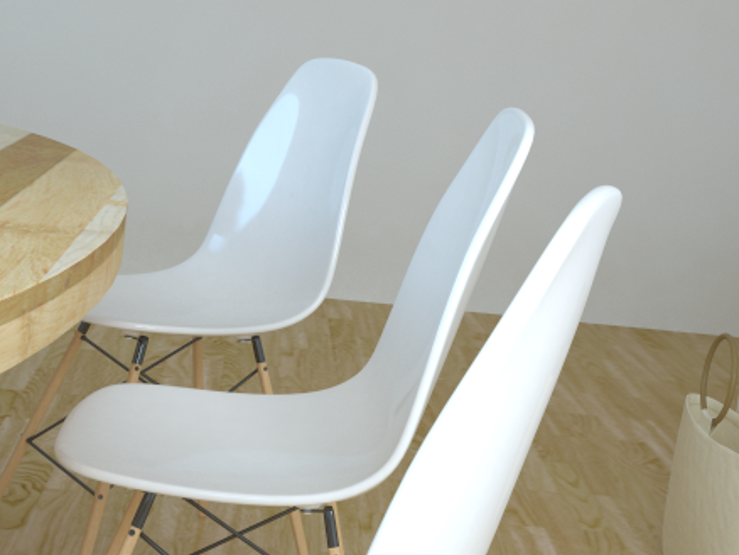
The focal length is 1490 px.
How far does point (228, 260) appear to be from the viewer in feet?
8.98

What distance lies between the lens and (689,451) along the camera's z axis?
8.98 feet

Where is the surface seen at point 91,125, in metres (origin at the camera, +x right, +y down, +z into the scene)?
(-0.91, -0.50, 4.97)

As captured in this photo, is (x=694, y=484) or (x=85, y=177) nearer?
(x=85, y=177)

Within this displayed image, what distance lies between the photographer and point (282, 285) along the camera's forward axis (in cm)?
260

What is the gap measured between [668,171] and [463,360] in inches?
46.9

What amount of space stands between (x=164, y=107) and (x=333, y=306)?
2.83ft

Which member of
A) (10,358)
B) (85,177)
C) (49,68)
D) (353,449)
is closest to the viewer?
(10,358)

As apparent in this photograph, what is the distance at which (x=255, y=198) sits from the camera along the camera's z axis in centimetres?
273

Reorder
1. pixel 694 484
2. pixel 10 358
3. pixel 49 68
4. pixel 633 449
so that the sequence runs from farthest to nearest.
pixel 49 68 → pixel 633 449 → pixel 694 484 → pixel 10 358

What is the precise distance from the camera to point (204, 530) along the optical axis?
9.32 ft

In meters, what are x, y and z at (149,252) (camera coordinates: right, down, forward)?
(-0.73, -0.09, 5.06)

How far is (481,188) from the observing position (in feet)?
6.02

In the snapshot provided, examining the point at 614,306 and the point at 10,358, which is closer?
the point at 10,358

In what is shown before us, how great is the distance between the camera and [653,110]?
16.6ft

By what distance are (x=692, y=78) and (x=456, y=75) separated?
0.82 metres

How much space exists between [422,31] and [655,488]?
2116mm

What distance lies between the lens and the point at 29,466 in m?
3.10

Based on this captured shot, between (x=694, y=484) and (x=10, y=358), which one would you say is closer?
(x=10, y=358)

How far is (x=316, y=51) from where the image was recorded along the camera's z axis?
497cm

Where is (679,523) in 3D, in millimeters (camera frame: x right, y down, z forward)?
(575, 457, 2769)

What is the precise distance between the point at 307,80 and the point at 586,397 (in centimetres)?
176

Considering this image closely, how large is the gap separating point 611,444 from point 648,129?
1702mm
